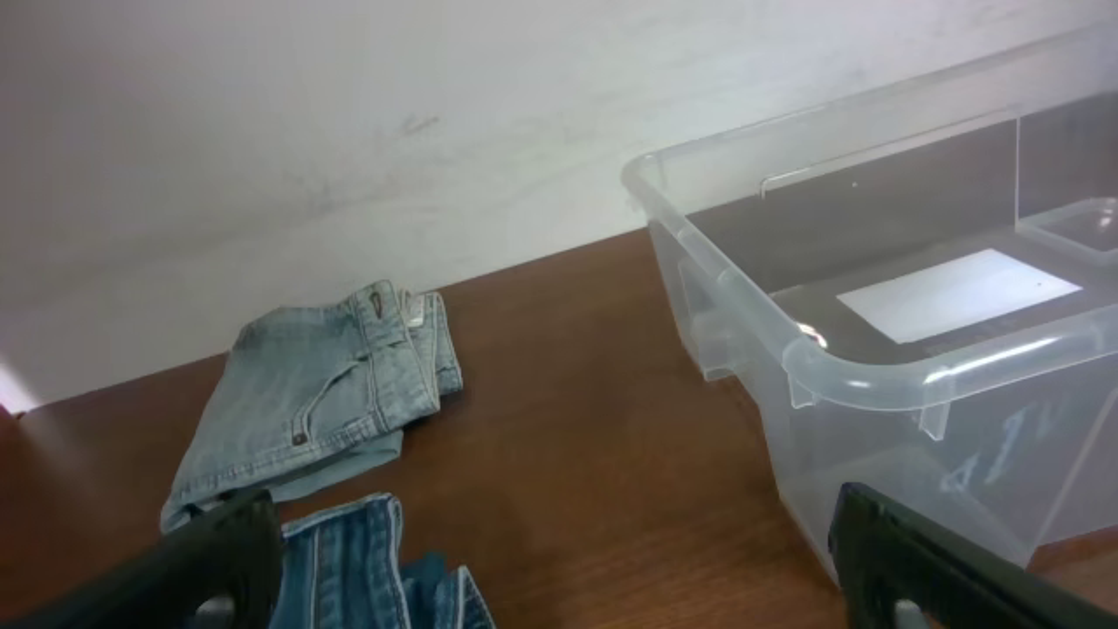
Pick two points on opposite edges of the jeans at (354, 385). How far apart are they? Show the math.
Actual size ≈ 19.6 cm
Endpoints: (198, 427), (454, 359)
Apparent size = √((454 − 198)² + (427 − 359)²) = 265 px
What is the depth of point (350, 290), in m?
0.625
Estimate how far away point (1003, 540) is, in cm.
22.3
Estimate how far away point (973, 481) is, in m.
0.194
